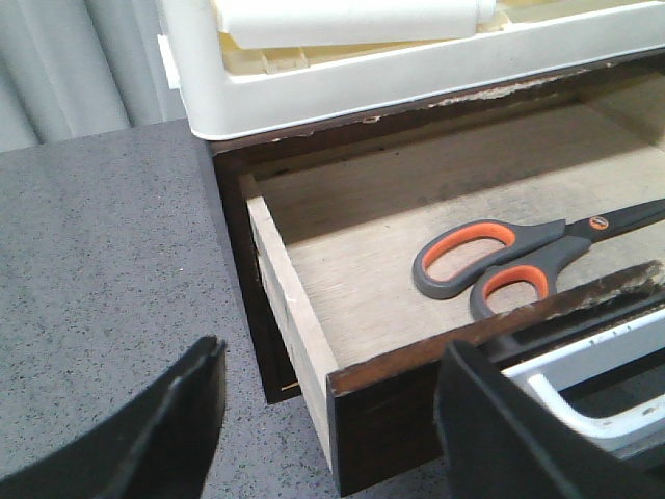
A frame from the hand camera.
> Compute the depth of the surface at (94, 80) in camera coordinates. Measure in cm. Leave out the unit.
68.1
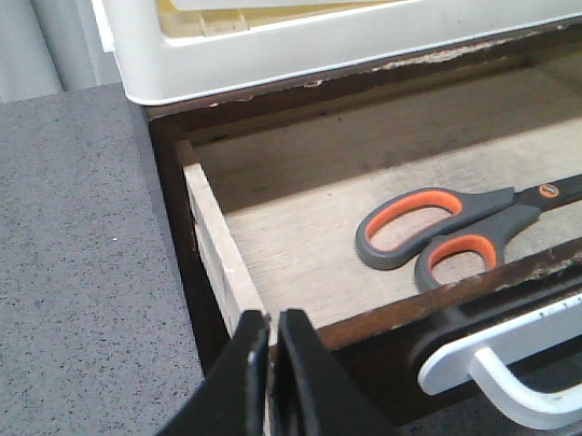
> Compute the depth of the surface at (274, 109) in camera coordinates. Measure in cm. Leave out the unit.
26.3
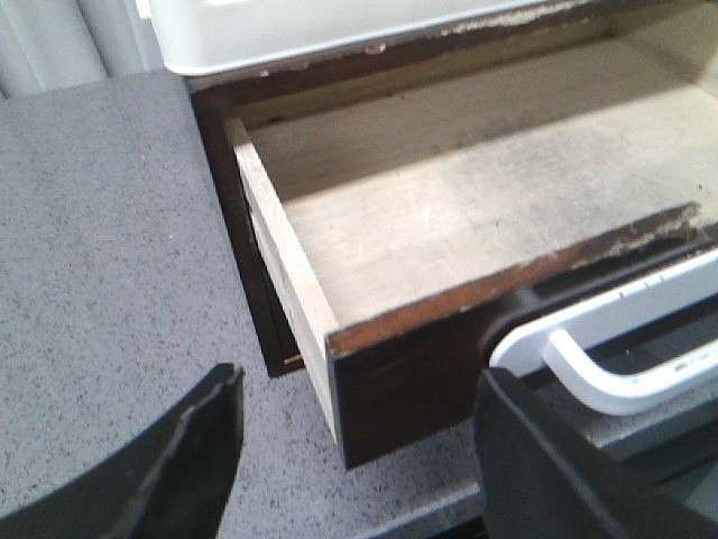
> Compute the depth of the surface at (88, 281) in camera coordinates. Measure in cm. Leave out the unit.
44.7
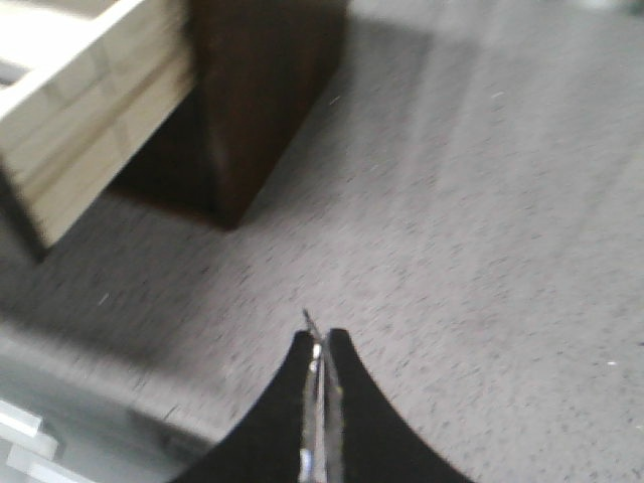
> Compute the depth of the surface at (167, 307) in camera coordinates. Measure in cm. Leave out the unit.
31.1
